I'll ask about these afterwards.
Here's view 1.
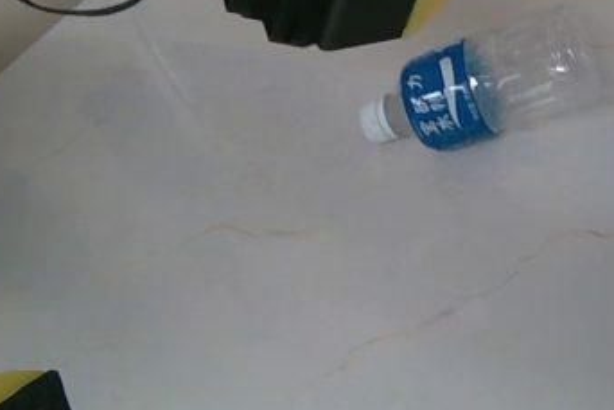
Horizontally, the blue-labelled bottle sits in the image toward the right.
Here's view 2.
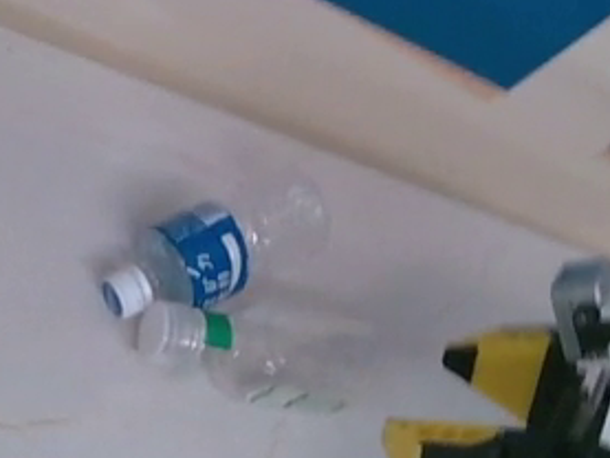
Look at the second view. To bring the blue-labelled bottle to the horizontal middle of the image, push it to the right.
